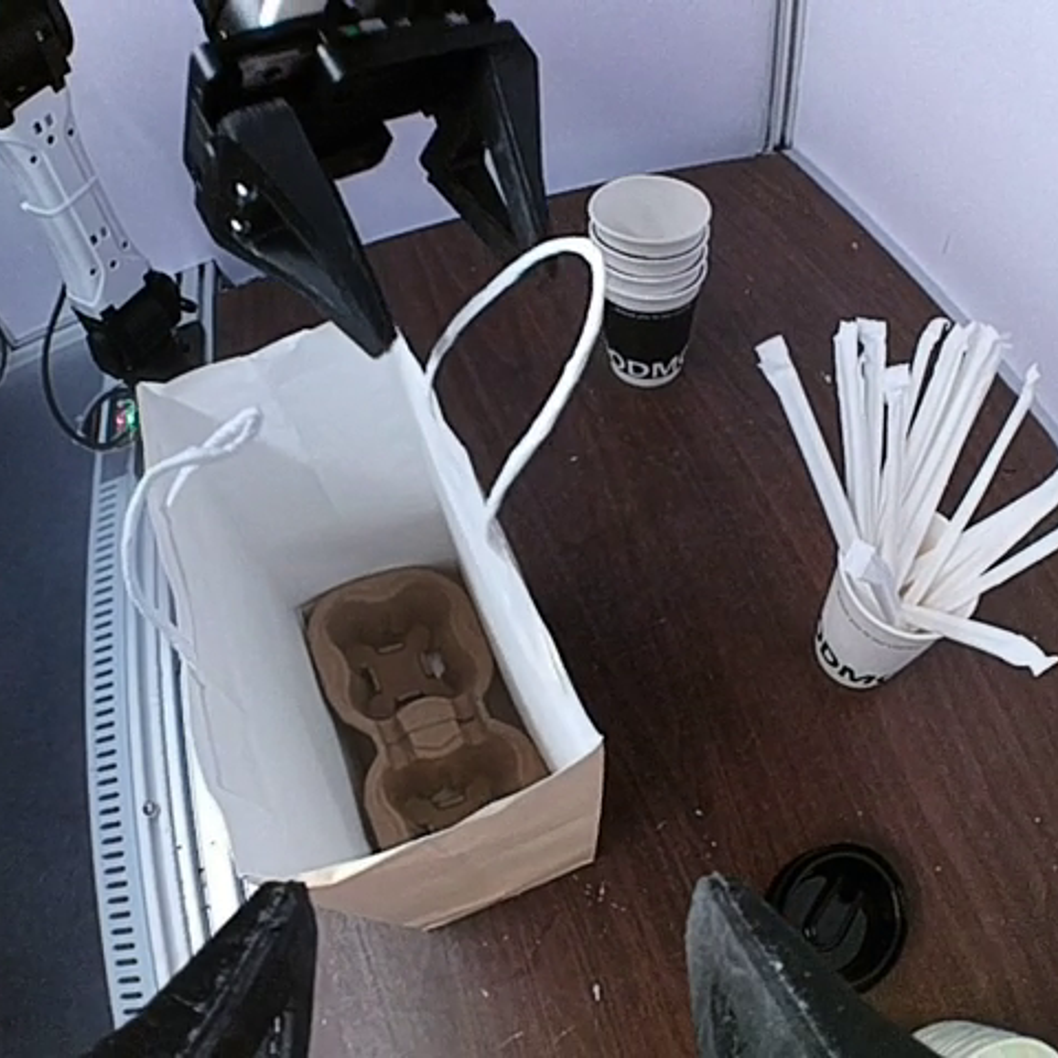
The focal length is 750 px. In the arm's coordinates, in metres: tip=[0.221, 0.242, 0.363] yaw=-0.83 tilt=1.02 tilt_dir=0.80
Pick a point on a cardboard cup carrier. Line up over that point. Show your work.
Cardboard cup carrier: pixel (424, 706)
Where the gripper would land: (559, 965)
Offset right in the picture: about -0.073 m
Offset up in the picture: about 0.150 m
Picture right, in the arm's axes = (cos(yaw), sin(yaw)) = (cos(-0.83), sin(-0.83)) = (0.675, -0.738)
Picture up, in the arm's axes = (-sin(yaw), cos(yaw)) = (0.738, 0.675)
Move = offset right * picture right + offset up * picture up = -0.073 * (0.675, -0.738) + 0.150 * (0.738, 0.675) = (0.061, 0.155) m
Goal = tip + move = (0.221, 0.242) + (0.061, 0.155) = (0.282, 0.397) m
Distance to move = sqrt(0.061^2 + 0.155^2) = 0.167 m
Lined up already (within 0.02 m)? 0.167 >= 0.02, so no
